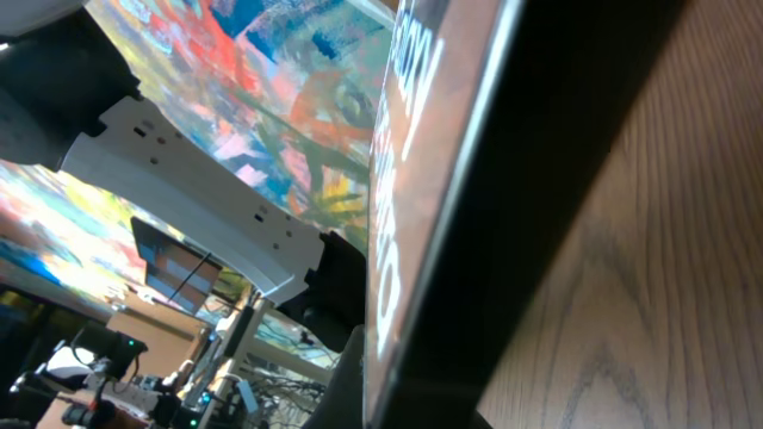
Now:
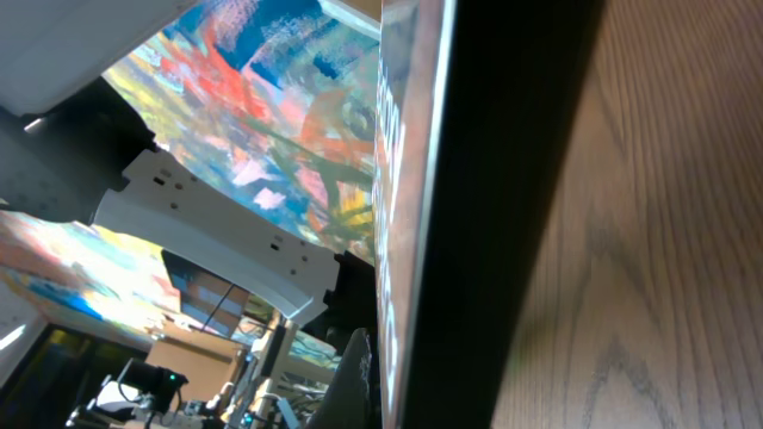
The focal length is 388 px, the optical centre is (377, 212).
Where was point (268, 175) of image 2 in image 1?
[252, 152]
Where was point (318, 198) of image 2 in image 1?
[301, 181]
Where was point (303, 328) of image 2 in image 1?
[278, 307]
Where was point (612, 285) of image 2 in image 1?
[604, 290]
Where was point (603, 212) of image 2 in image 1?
[601, 217]
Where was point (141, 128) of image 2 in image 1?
[124, 71]
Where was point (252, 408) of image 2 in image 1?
[211, 387]
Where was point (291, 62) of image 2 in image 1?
[289, 36]
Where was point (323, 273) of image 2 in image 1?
[307, 251]
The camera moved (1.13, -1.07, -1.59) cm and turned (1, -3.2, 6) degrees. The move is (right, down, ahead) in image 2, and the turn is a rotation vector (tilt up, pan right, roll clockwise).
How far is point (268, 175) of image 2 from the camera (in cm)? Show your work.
Same point in image 1: (252, 152)
Lens distortion: small
With the camera's turn undone = (252, 152) rotated by (-1, 3.2, -6) degrees = (271, 172)
Shift in x = 271 − 268 = 3 px, too small to triangulate
Depth by eye ≈ 128.1 cm
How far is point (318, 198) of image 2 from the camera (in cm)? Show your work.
Same point in image 1: (301, 181)
Lens distortion: small
With the camera's turn undone = (301, 181) rotated by (-1, 3.2, -6) degrees = (321, 195)
Shift in x = 321 − 318 = 3 px, too small to triangulate
Depth by eye ≈ 131.3 cm
